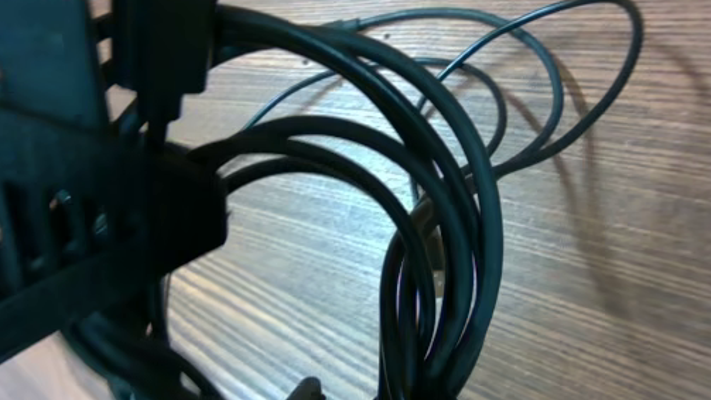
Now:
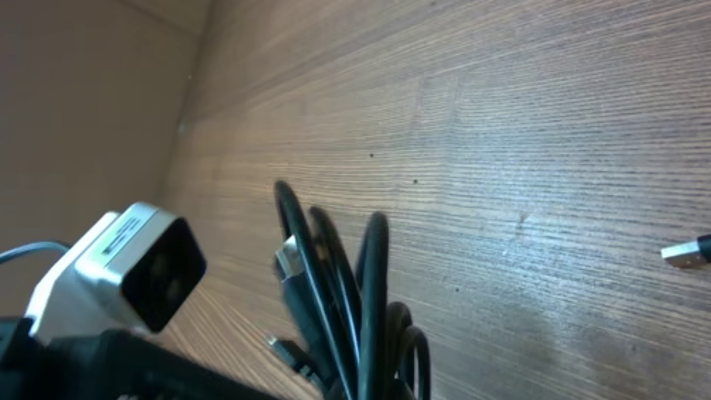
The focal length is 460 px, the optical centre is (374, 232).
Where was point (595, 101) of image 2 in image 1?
out of view
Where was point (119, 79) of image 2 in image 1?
out of view
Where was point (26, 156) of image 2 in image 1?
out of view
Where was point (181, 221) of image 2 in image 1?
moved
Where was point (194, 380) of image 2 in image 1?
moved
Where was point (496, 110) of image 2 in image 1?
out of view
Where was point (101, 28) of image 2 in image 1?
out of view
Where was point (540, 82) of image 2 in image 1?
out of view
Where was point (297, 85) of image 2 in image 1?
out of view
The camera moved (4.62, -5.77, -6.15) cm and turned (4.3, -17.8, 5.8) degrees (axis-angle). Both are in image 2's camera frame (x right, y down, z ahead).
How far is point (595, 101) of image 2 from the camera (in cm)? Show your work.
Same point in image 1: out of view, so can't triangulate
Estimated depth ~ 21.8 cm
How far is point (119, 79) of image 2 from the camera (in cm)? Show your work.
Same point in image 1: out of view, so can't triangulate
Estimated depth ~ 73.4 cm
